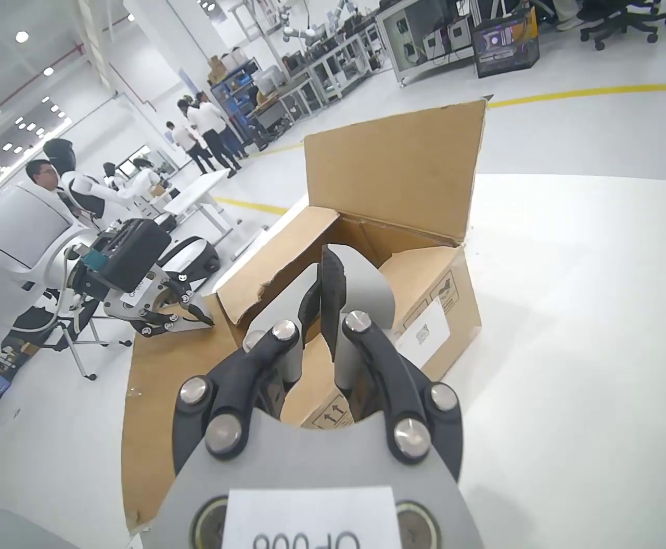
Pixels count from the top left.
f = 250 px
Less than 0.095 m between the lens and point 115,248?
nope
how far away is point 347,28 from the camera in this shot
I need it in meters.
4.016
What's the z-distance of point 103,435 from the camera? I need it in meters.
1.694
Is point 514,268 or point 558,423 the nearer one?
point 558,423
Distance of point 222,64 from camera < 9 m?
yep
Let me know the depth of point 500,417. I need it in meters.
0.255
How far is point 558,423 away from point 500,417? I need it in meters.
0.053
